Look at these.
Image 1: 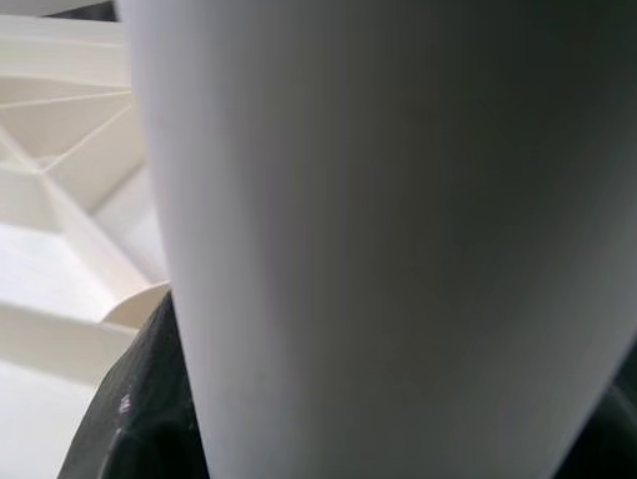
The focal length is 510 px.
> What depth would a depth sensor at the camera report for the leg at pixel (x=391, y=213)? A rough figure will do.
5 cm
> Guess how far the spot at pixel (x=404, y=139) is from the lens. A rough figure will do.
4 cm
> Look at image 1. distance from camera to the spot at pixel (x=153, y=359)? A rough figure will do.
6 cm
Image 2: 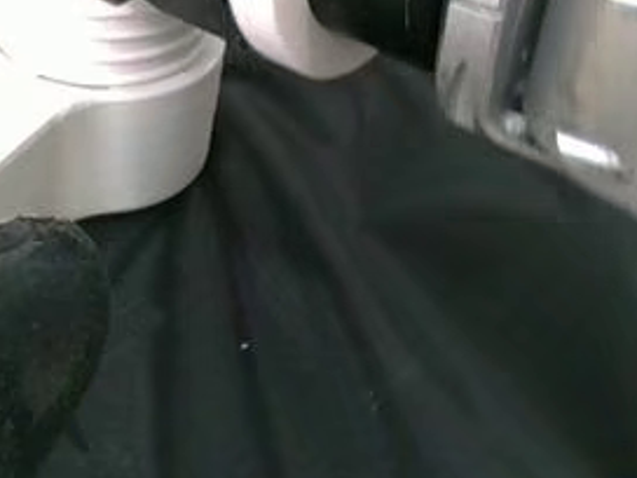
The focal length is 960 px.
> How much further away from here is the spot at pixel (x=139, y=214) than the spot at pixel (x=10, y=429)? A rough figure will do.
15 cm
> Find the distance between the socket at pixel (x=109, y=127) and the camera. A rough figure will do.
20 cm
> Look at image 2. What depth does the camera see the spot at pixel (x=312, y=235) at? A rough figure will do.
22 cm
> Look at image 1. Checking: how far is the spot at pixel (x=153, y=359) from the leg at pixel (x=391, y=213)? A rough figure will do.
4 cm
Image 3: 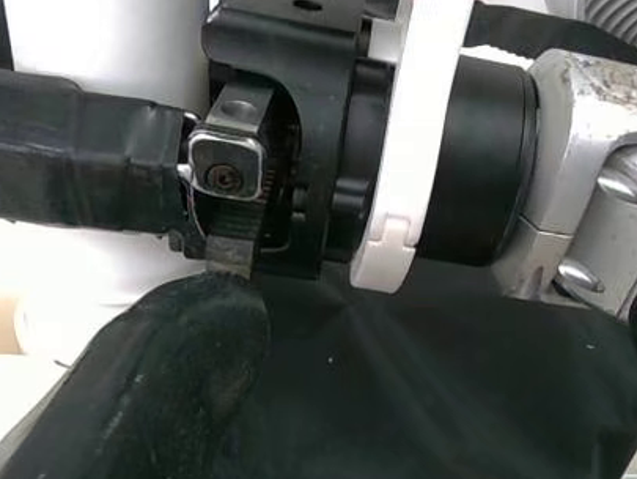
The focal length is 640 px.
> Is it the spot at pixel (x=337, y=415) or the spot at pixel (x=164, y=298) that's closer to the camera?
the spot at pixel (x=164, y=298)
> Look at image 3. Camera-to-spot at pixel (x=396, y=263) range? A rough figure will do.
12 cm
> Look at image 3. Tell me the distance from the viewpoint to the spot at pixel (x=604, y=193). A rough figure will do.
11 cm
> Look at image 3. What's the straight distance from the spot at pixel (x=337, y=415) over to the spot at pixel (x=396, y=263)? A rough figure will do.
8 cm
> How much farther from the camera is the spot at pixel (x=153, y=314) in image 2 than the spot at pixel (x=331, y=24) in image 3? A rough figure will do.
9 cm
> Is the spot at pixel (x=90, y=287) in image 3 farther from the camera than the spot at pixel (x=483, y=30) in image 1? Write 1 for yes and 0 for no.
1
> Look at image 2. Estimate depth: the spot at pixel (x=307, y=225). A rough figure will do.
22 cm
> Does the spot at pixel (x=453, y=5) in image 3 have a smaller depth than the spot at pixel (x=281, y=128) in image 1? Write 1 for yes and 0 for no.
0
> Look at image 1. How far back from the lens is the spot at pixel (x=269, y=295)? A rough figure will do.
5 cm
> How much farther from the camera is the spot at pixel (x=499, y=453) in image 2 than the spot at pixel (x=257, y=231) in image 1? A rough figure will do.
13 cm
